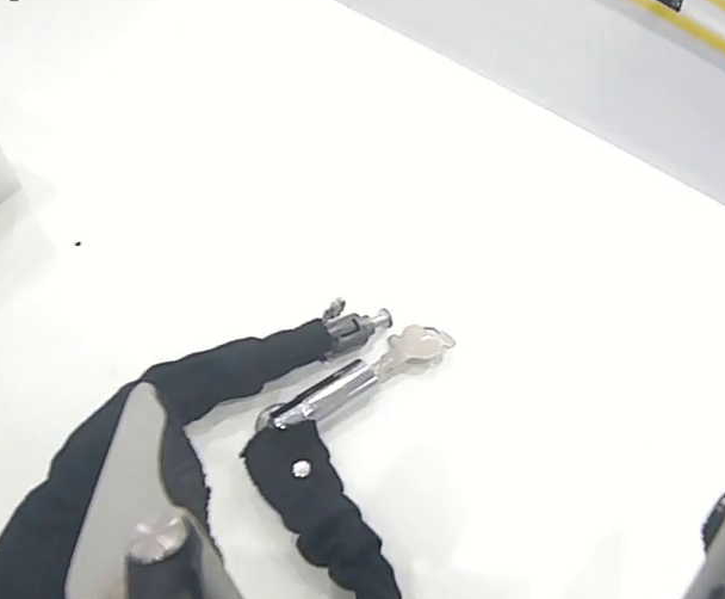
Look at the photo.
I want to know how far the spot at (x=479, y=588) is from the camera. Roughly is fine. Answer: about 24 centimeters
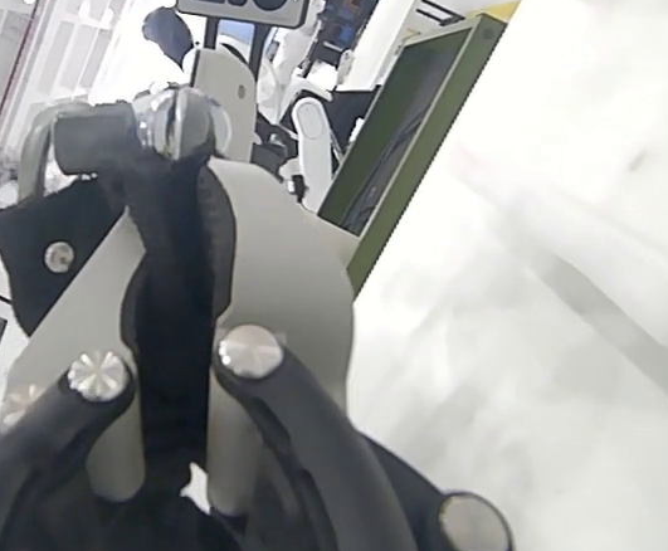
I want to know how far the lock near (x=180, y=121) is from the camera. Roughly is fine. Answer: about 12 centimeters
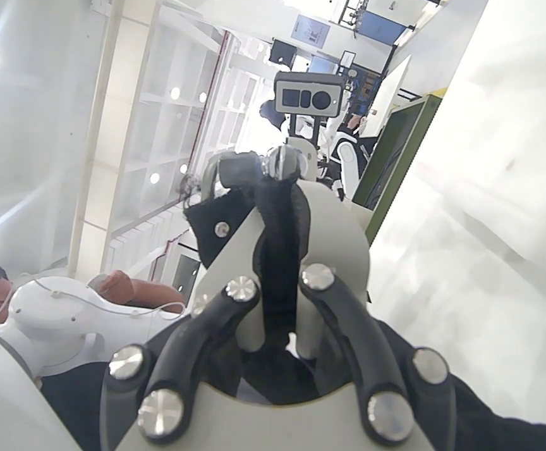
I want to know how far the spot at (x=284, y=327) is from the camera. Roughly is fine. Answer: about 13 centimeters
